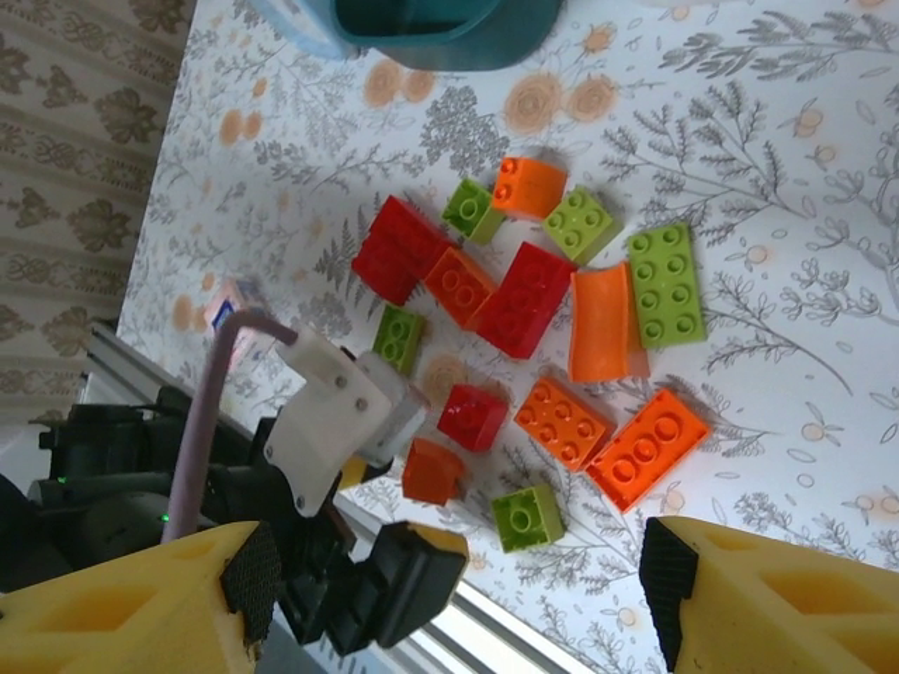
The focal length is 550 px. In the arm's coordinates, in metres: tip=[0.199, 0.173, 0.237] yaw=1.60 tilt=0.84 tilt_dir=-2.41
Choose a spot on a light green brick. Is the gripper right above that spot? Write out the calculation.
Light green brick: pixel (526, 516)
Spot straight below the gripper: (716, 463)
Gap right in the image ≈ -0.103 m
Gap up in the image ≈ -0.031 m
Image right, in the arm's axes = (cos(yaw), sin(yaw)) = (cos(1.60), sin(1.60)) = (-0.029, 1.000)
Image up, in the arm's axes = (-sin(yaw), cos(yaw)) = (-1.000, -0.029)
Move = gap right · image right + gap up · image up = -0.103 · (-0.029, 1.000) + (-0.031) · (-1.000, -0.029) = (0.034, -0.102) m
New position = tip + move = (0.199, 0.173) + (0.034, -0.102) = (0.233, 0.071) m
Length of the move = √(0.034² + (-0.102)²) = 0.108 m
Lined up (within 0.02 m)? 0.108 ≥ 0.02, so no
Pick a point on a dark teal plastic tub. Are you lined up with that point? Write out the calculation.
Dark teal plastic tub: pixel (472, 41)
Spot straight below the gripper: (716, 463)
Gap right in the image ≈ -0.101 m
Gap up in the image ≈ 0.246 m
Image right, in the arm's axes = (cos(yaw), sin(yaw)) = (cos(1.60), sin(1.60)) = (-0.029, 1.000)
Image up, in the arm's axes = (-sin(yaw), cos(yaw)) = (-1.000, -0.029)
Move = gap right · image right + gap up · image up = -0.101 · (-0.029, 1.000) + 0.246 · (-1.000, -0.029) = (-0.243, -0.108) m
New position = tip + move = (0.199, 0.173) + (-0.243, -0.108) = (-0.044, 0.065) m
Length of the move = √((-0.243)² + (-0.108)²) = 0.266 m
Lined up (within 0.02 m)? 0.266 ≥ 0.02, so no
